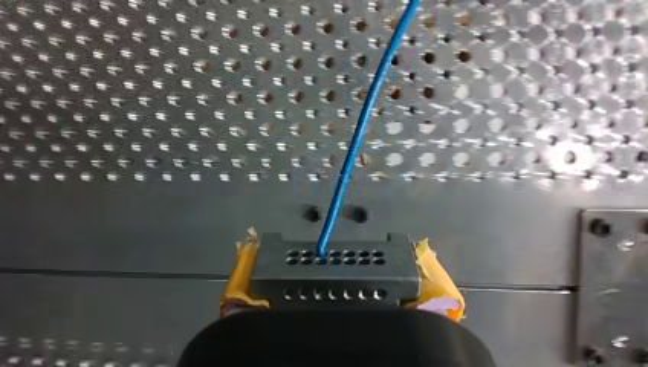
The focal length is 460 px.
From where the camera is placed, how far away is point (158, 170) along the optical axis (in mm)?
309

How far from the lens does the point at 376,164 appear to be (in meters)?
0.286

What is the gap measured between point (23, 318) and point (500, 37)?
0.383 m

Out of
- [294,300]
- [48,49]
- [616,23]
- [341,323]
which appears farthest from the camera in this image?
[48,49]

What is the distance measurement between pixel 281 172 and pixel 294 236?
0.141 feet

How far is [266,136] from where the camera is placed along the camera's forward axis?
294 millimetres

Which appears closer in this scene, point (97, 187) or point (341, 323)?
point (341, 323)

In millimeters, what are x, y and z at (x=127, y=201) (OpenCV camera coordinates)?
(-136, 3, 316)

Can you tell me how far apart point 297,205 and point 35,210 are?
0.624 ft

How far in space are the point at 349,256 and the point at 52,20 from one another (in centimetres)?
29.4

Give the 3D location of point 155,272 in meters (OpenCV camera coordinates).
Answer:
(-0.119, 0.053, 0.322)

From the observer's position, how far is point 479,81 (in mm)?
269

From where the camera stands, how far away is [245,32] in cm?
28.5

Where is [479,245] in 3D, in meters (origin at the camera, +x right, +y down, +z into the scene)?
(0.094, 0.030, 0.285)

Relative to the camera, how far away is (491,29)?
264mm

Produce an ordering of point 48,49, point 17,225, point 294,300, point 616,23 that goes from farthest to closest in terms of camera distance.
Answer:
point 17,225
point 48,49
point 616,23
point 294,300

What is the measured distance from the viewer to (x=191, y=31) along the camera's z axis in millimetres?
290

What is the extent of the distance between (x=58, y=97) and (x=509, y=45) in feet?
0.950

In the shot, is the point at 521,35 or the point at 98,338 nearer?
the point at 521,35

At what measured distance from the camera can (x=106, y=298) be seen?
1.088ft

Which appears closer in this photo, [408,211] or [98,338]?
[408,211]

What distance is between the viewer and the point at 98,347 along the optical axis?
0.339 metres

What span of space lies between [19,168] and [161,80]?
0.411 feet
